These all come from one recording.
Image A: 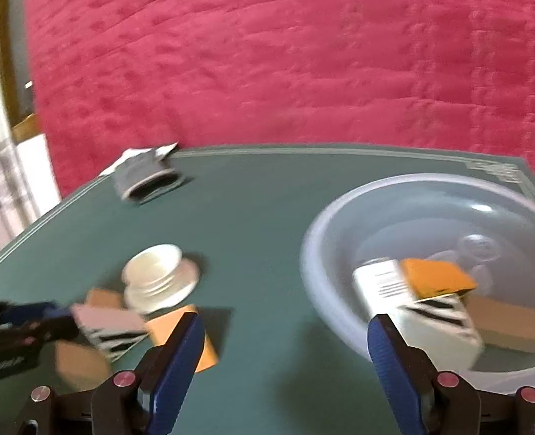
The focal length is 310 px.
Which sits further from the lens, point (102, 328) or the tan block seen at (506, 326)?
point (102, 328)
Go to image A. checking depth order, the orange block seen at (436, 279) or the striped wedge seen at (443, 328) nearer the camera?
the striped wedge
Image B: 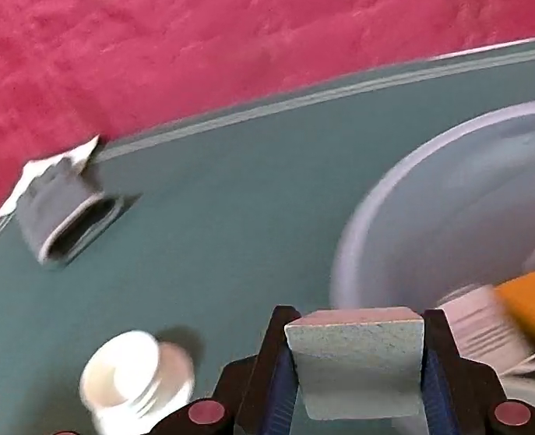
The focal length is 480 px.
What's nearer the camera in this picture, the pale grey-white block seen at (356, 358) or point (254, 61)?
the pale grey-white block seen at (356, 358)
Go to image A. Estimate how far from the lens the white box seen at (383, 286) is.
17.6cm
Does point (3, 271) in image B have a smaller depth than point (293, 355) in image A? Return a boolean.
false
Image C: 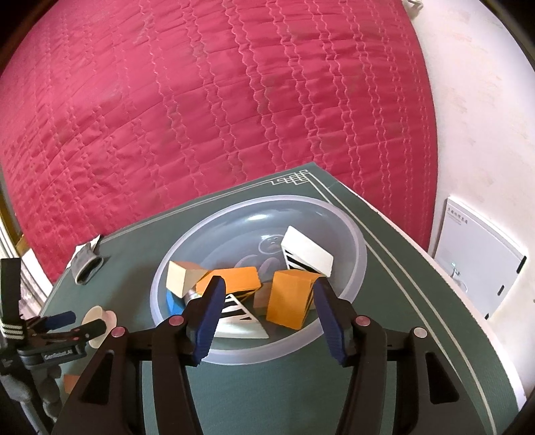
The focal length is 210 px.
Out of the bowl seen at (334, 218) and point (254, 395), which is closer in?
point (254, 395)
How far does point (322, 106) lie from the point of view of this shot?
41.6cm
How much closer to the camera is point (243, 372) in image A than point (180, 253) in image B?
17.1cm
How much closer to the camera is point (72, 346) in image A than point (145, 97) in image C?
17.3cm
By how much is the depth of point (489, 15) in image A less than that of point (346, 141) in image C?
17.2cm
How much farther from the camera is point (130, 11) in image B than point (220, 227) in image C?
19.6cm
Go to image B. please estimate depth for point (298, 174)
35.5cm
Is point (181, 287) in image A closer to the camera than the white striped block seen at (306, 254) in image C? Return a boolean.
false
